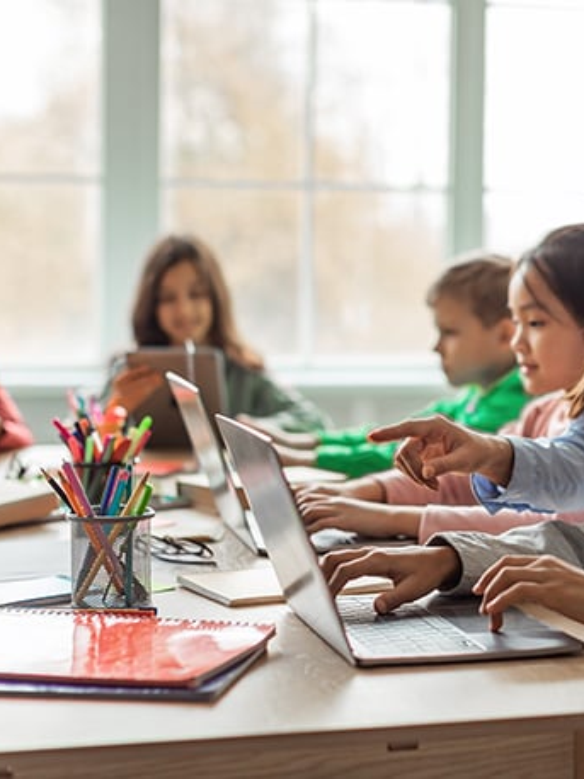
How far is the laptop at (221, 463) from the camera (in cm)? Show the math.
Endpoints: (165, 375), (337, 545)
Physical span ~ 32.2 cm
Span in the image = sqrt((337 - 165)**2 + (545 - 375)**2) = 242 px
Focal length ~ 1400 px
Depth = focal length * physical span / span in the image = 1400 * 32.2 / 242 = 186.3 cm
